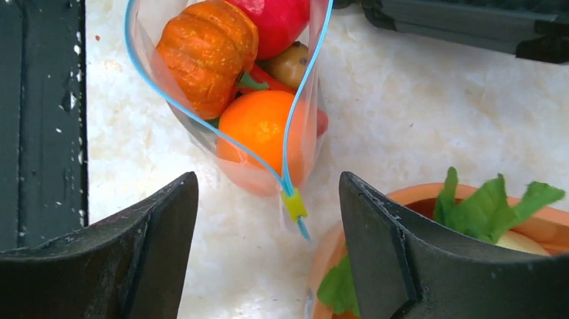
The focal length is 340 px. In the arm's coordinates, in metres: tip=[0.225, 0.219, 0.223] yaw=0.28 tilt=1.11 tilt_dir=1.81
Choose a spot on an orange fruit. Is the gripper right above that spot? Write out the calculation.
Orange fruit: pixel (255, 116)
Spot straight below the gripper: (256, 203)
Error right in the picture ≈ -0.005 m
Error up in the picture ≈ 0.046 m
Picture right, in the arm's axes = (cos(yaw), sin(yaw)) = (cos(0.28), sin(0.28)) = (0.961, 0.276)
Picture up, in the arm's axes = (-sin(yaw), cos(yaw)) = (-0.276, 0.961)
Move = error right * picture right + error up * picture up = -0.005 * (0.961, 0.276) + 0.046 * (-0.276, 0.961) = (-0.018, 0.043) m
New position = tip + move = (0.225, 0.219) + (-0.018, 0.043) = (0.207, 0.262) m
Length of the move = sqrt((-0.018)^2 + 0.043^2) = 0.047 m
Lined up (within 0.02 m)? 0.047 >= 0.02, so no
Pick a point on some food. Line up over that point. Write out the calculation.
Food: pixel (208, 45)
Spot straight below the gripper: (256, 203)
Error right in the picture ≈ -0.034 m
Error up in the picture ≈ 0.082 m
Picture right, in the arm's axes = (cos(yaw), sin(yaw)) = (cos(0.28), sin(0.28)) = (0.961, 0.276)
Picture up, in the arm's axes = (-sin(yaw), cos(yaw)) = (-0.276, 0.961)
Move = error right * picture right + error up * picture up = -0.034 * (0.961, 0.276) + 0.082 * (-0.276, 0.961) = (-0.055, 0.069) m
New position = tip + move = (0.225, 0.219) + (-0.055, 0.069) = (0.170, 0.288) m
Length of the move = sqrt((-0.055)^2 + 0.069^2) = 0.088 m
Lined up before the move (within 0.02 m)? 0.088 >= 0.02, so no
